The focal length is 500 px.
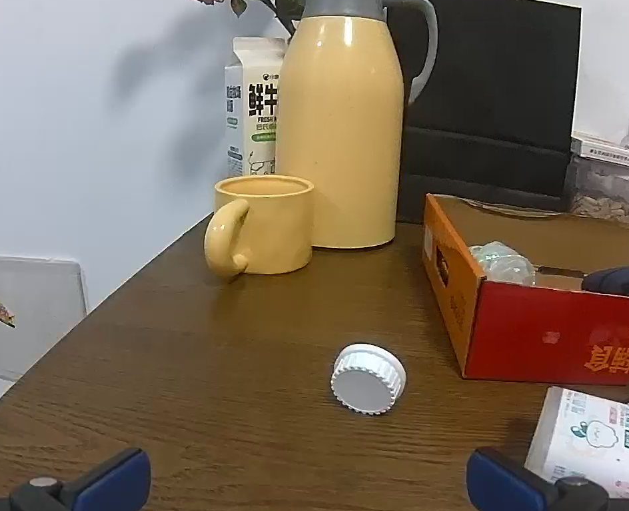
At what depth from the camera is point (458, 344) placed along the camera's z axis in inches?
12.99

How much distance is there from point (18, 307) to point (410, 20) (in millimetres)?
959

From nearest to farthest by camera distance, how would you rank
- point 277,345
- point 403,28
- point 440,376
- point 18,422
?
point 18,422 < point 440,376 < point 277,345 < point 403,28

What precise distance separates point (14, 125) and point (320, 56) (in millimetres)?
696

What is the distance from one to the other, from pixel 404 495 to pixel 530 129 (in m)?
0.53

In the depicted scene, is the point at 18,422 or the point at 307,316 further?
the point at 307,316

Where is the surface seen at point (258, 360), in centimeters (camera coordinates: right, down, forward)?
(-3.8, 7.0, 32.5)

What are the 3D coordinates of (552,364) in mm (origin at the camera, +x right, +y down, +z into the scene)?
(158, 68, 297)

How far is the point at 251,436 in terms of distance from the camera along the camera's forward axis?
25.2 cm

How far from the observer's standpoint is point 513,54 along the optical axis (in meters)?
0.57

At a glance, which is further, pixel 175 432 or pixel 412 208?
pixel 412 208

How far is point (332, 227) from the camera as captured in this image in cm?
52.1

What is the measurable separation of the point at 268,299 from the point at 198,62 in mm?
510

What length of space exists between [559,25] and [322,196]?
15.40 inches

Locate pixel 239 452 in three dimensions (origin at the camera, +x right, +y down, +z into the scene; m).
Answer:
(-0.039, 0.100, 0.239)

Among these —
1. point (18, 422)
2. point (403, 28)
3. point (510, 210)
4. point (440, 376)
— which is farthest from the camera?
point (403, 28)

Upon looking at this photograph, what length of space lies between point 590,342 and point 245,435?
226 mm

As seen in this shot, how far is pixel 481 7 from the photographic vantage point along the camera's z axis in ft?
1.86

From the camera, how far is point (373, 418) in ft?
0.89

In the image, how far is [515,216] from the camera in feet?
1.61

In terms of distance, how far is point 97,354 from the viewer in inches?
12.71

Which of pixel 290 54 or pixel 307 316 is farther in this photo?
pixel 290 54

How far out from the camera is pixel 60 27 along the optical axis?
761 millimetres
